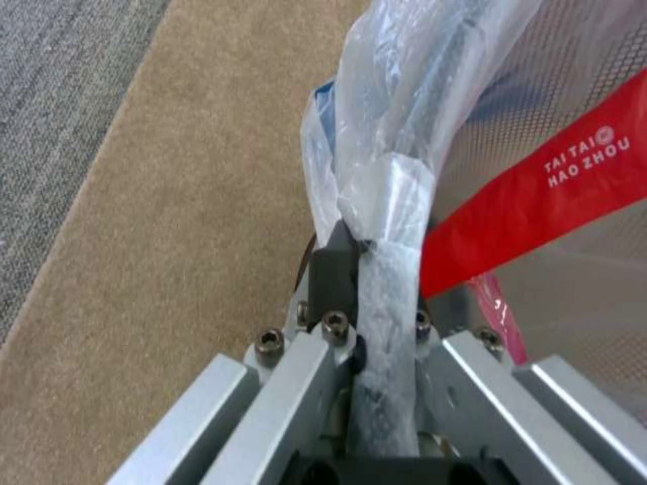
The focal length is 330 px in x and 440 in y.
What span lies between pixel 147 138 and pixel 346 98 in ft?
1.348

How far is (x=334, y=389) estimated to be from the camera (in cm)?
9.4

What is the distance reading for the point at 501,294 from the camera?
235 mm

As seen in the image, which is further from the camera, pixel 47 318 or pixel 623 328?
pixel 47 318

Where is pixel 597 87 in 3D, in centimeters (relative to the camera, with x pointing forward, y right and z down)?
(16.1, 13.7, -6.0)

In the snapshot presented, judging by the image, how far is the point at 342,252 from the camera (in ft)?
0.370

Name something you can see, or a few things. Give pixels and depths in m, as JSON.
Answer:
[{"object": "red wrapper", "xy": [540, 195], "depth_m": 0.177}]

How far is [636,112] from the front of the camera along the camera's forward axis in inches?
5.77

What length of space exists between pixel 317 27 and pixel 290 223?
0.316 meters

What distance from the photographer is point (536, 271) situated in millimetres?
231

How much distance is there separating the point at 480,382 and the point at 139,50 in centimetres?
59.8

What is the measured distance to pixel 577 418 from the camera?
68 mm

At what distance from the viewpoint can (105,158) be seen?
1.376ft

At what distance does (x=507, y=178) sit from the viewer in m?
0.192

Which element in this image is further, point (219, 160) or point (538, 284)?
point (219, 160)

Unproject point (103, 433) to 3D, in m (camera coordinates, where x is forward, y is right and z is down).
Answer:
(0.336, -0.228, 0.146)

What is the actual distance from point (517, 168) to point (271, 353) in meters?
0.168

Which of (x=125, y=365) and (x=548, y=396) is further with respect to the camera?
(x=125, y=365)
